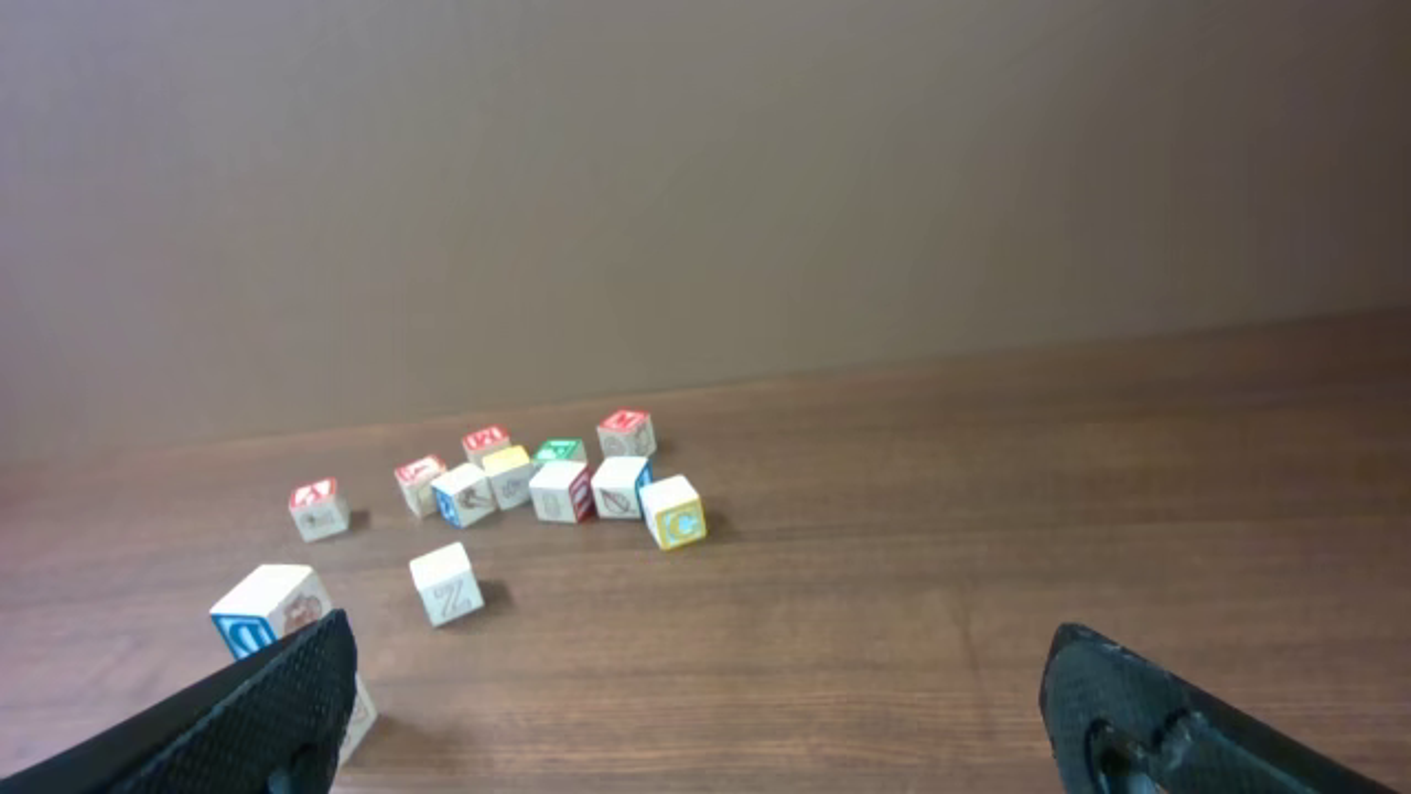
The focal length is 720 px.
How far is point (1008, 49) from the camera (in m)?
0.513
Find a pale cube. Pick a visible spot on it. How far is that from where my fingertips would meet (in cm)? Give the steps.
Where the fingertips would meet: pixel (697, 657), depth ≈ 9.5 cm
Pale cube: pixel (625, 473), depth ≈ 46.7 cm
Ahead = object depth − fingertip depth = 46.7 − 9.5 = 37.2 cm
Right of the fingertips ≈ -4.8 cm
Down from the fingertips ≈ 1.6 cm
Distance = √(ahead² + right² + down²) = √(37.2² + (-4.8)² + 1.6²) = 37.5 cm
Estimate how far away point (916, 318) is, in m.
0.606
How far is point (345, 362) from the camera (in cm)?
66.5
